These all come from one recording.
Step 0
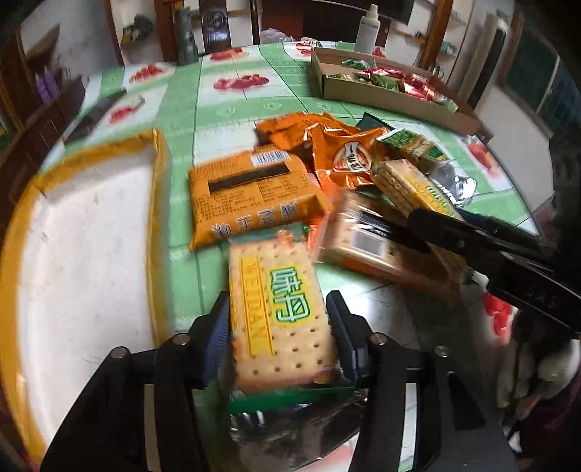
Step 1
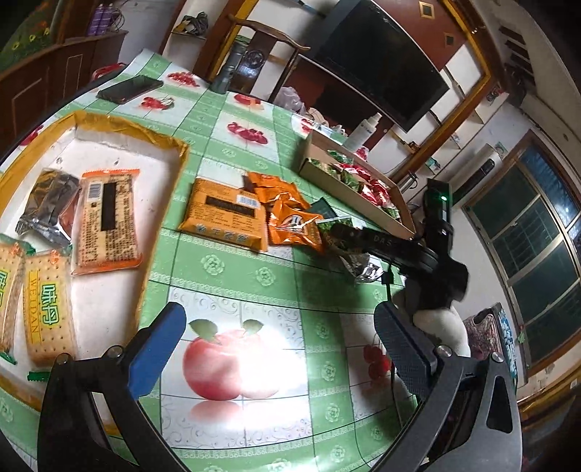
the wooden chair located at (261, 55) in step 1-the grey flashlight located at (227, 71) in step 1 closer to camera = The grey flashlight.
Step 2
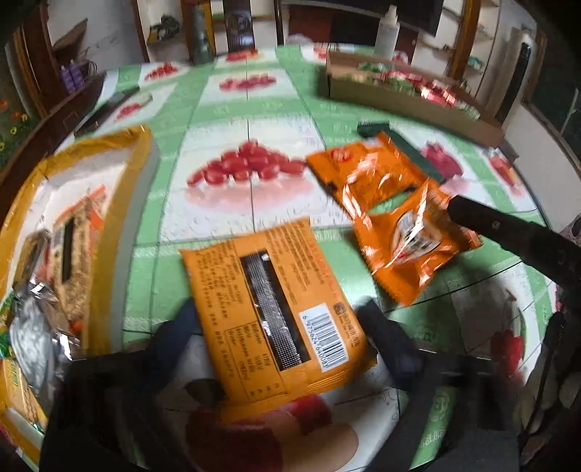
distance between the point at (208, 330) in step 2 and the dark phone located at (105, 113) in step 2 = 43.3 centimeters.
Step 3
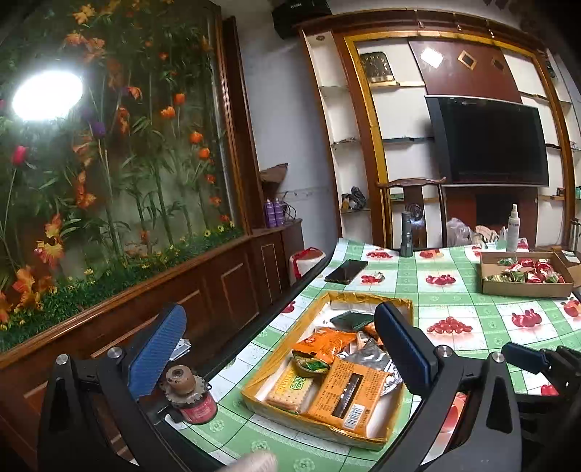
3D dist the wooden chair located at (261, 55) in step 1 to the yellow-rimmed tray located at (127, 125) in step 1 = 100.4 centimeters.
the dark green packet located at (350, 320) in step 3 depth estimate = 37.7 centimeters.
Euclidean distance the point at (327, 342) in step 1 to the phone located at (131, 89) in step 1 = 55.2 centimeters.
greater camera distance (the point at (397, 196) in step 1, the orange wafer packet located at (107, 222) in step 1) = The point at (397, 196) in step 1.
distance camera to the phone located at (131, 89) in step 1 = 30.2 centimeters.
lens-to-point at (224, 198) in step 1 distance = 24.6 centimeters.
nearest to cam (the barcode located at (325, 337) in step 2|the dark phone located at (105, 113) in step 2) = The barcode.
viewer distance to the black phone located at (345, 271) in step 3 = 63.9 centimeters.
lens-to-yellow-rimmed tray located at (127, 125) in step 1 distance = 20.5 centimeters.
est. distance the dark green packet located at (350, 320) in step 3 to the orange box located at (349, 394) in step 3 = 18.9 centimeters.
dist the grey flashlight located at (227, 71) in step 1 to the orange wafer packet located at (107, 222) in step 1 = 49.7 centimeters.
